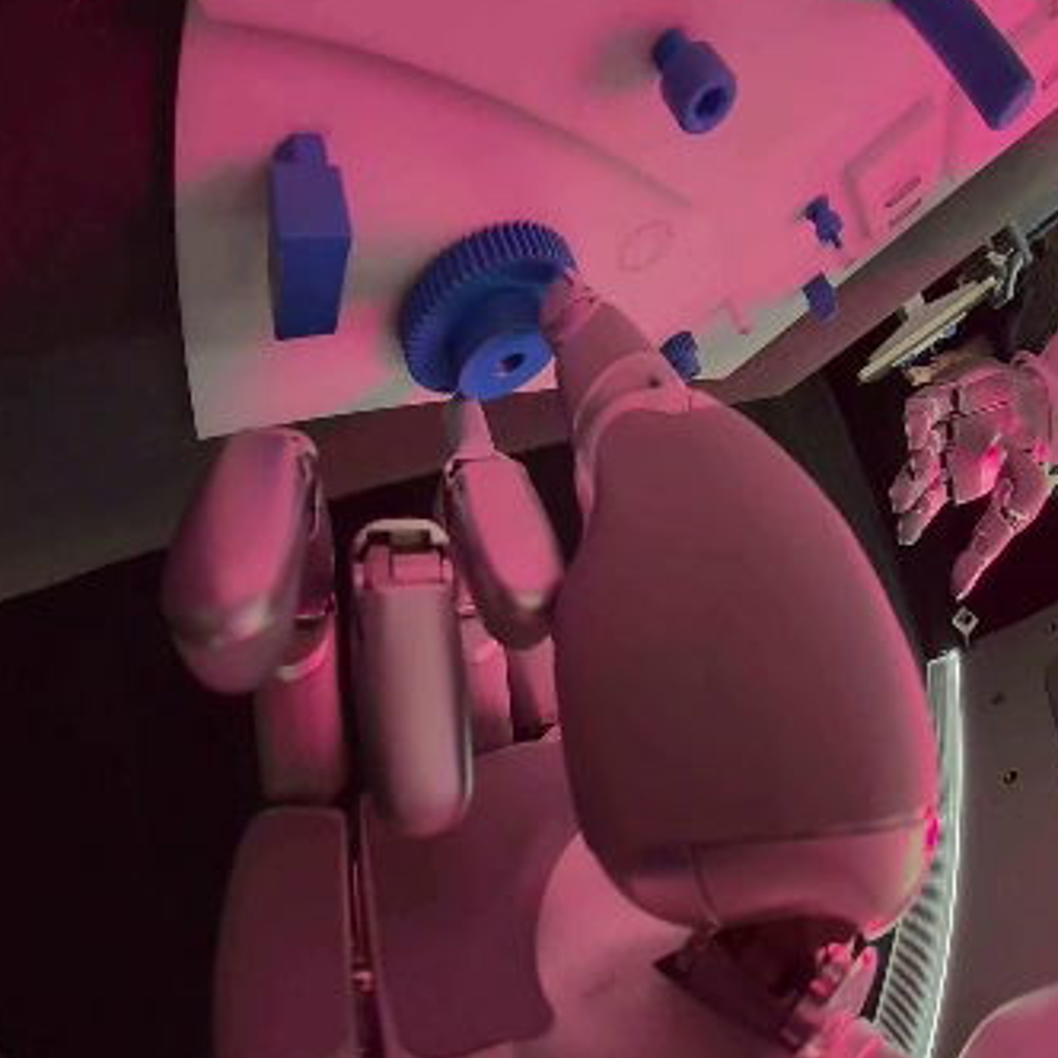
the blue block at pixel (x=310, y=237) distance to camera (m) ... 0.058
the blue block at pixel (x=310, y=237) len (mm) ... 32
